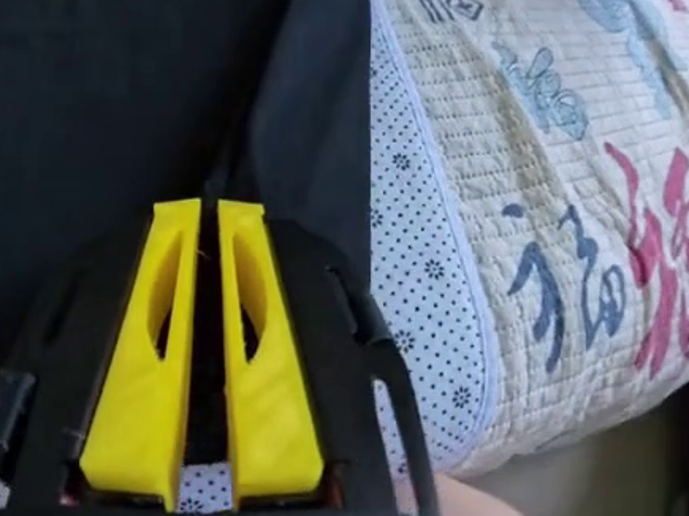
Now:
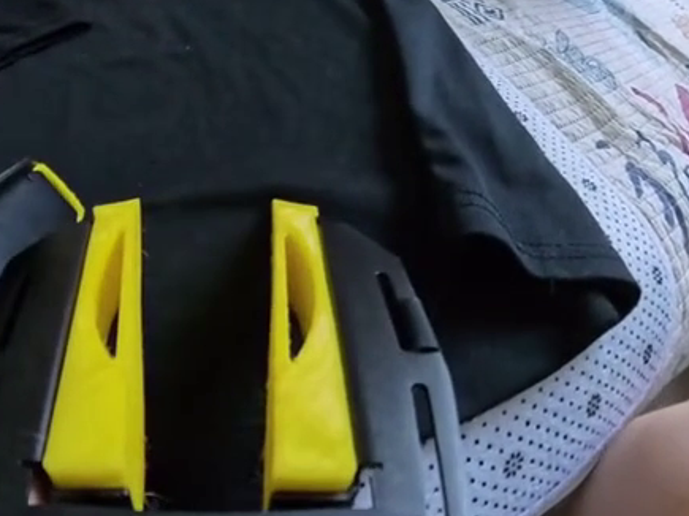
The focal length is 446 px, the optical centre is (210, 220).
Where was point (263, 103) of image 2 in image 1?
[98, 108]
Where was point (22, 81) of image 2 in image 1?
out of view
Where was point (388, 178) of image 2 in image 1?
hidden
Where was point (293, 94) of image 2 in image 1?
[132, 100]
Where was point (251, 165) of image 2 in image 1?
[55, 179]
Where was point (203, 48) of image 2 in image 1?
[80, 27]
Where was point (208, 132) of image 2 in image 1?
[38, 134]
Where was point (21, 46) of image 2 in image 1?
out of view
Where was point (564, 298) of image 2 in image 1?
hidden
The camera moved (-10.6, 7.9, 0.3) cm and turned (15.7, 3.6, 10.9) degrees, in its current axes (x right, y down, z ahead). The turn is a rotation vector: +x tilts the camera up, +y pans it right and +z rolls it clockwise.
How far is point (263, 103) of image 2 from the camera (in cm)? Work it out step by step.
Same point in image 1: (98, 108)
Lens distortion: small
Without the rotation = (98, 108) rotated by (-15.7, -3.6, -10.9) degrees = (63, 256)
Parallax in x = 63 − 263 = -200 px
Pixels from centre = 63 − 210 = -147 px
Depth = (focal length × move right − pixels from centre × move ahead) ÷ parallax = (446 × (-10.6) − (-147) × 0.3) ÷ (-200) = (-4727.6 − (-44.1)) ÷ (-200) = -4683.5 ÷ (-200) = 23.4 cm
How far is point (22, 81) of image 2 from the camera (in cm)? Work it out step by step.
Same point in image 1: out of view, so can't triangulate
Estimated depth ≈ 25.7 cm
